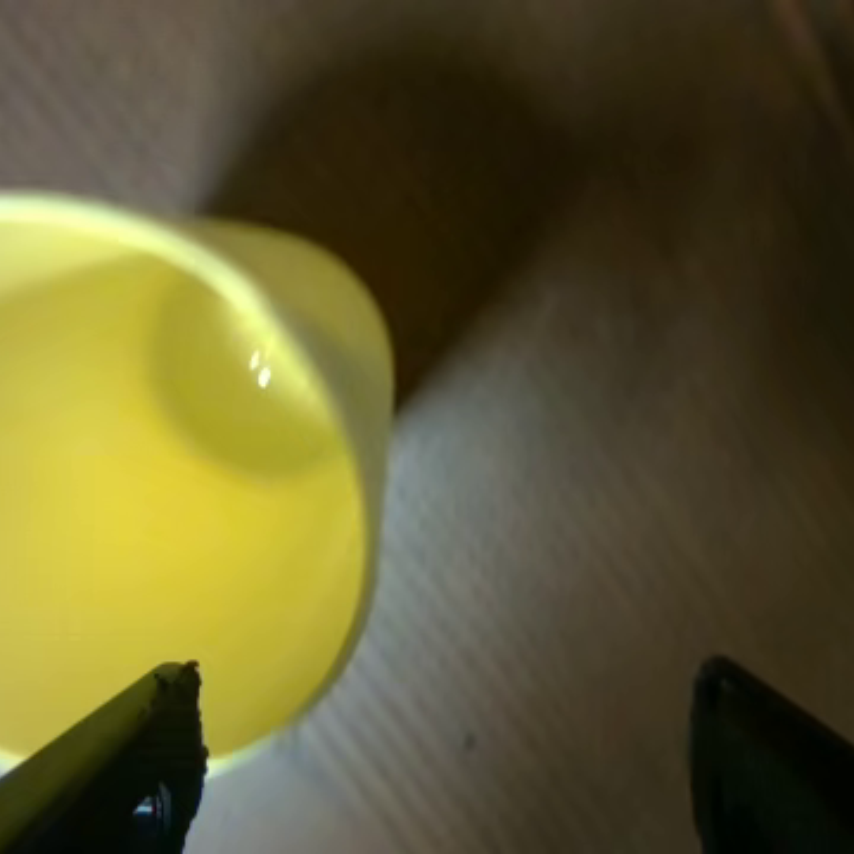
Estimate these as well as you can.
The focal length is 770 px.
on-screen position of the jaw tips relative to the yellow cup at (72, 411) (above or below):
Below
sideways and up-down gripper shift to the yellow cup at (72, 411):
Left: 64mm, up: 14mm
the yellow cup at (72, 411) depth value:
139mm
